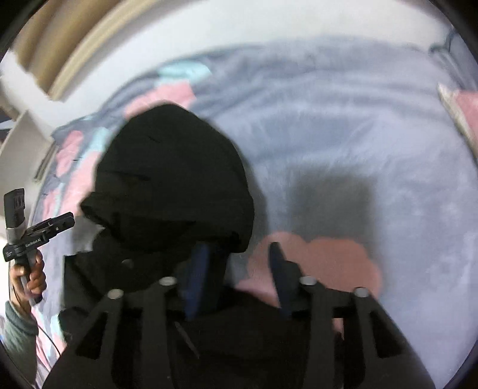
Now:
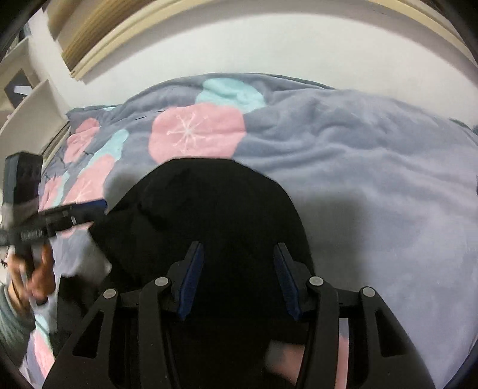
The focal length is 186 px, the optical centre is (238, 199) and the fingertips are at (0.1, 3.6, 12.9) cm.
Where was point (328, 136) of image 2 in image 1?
[258, 76]
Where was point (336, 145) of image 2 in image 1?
[267, 81]
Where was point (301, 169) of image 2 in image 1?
[237, 107]
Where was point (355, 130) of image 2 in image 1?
[283, 65]
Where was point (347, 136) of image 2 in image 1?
[275, 71]
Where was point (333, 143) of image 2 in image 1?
[264, 80]
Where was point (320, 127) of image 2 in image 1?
[252, 73]
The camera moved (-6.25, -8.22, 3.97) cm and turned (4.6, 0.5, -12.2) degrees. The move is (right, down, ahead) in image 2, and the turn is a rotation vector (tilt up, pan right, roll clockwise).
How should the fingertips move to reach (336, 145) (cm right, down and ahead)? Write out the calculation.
In image 1: (267, 81)
Lens distortion: too large to triangulate
Depth ≈ 23.7 cm
Right of the camera ≈ 14.4 cm
Down from the camera ≈ -7.9 cm
Offset = (right, down, depth) - fingertips = (14.4, -7.9, 23.7) - (0.1, 3.6, 12.9) = (14.3, -11.5, 10.8) cm
Would the fingertips close on that exact spot? no
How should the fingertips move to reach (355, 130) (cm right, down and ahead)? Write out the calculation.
In image 1: (283, 65)
Lens distortion: too large to triangulate
Depth ≈ 23.5 cm
Right of the camera ≈ 18.5 cm
Down from the camera ≈ -10.9 cm
Offset = (right, down, depth) - fingertips = (18.5, -10.9, 23.5) - (0.1, 3.6, 12.9) = (18.4, -14.5, 10.6) cm
Would the fingertips close on that exact spot? no
